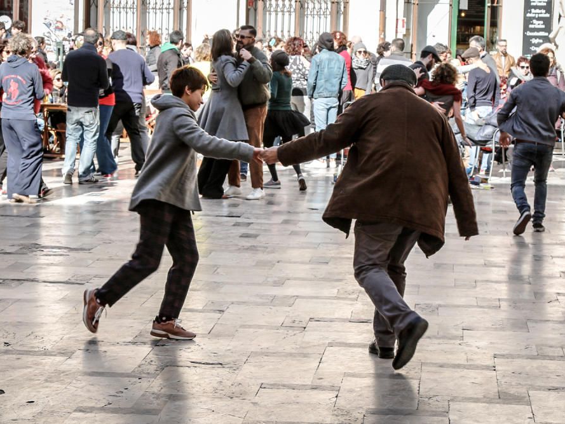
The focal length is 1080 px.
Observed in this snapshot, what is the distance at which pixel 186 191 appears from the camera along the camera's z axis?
18.8 feet

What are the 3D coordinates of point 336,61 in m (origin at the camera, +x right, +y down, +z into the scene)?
(0.77, -2.14, 15.32)

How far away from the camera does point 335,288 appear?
7211 millimetres

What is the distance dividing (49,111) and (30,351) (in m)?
10.9

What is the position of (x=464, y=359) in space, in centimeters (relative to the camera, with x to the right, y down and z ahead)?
(92, 75, 545)

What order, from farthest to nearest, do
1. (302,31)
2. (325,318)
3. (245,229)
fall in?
(302,31) → (245,229) → (325,318)

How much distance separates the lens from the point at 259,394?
4806 millimetres

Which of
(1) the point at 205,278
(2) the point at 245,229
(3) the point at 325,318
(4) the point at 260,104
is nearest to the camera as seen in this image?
(3) the point at 325,318

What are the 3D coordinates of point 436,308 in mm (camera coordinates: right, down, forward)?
(950, 596, 6645)

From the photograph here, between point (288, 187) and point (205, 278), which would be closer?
point (205, 278)

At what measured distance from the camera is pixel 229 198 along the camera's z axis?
1209 cm

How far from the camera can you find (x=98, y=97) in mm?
12849

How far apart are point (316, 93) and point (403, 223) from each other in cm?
1048

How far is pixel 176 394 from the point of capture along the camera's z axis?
15.7 feet

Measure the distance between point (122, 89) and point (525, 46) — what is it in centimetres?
1508

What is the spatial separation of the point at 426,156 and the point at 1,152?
28.1 feet

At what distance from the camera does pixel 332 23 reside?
28.3 meters

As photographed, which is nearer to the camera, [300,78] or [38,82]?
[38,82]

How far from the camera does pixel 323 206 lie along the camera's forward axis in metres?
11.6

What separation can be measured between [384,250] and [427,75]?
738 centimetres

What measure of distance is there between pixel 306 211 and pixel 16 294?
4752mm

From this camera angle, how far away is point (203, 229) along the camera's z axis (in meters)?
9.81

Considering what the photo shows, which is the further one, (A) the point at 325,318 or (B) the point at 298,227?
(B) the point at 298,227
